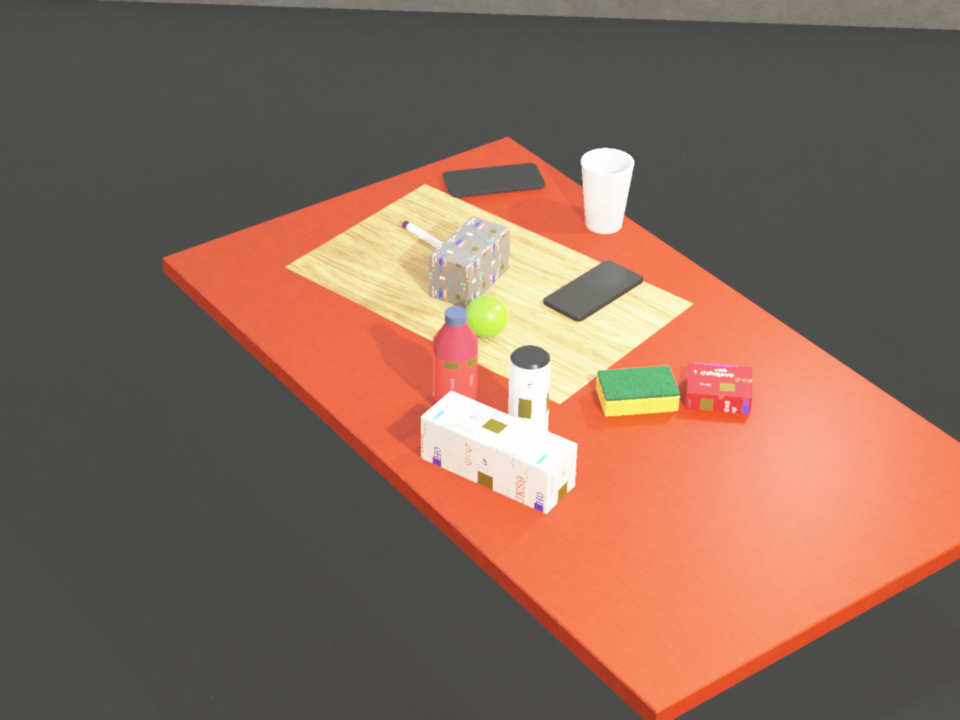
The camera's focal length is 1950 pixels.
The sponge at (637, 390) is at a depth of 2.7 m.
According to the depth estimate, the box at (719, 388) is 2.7 m from the camera.
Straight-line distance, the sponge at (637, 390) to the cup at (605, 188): 0.4 m.
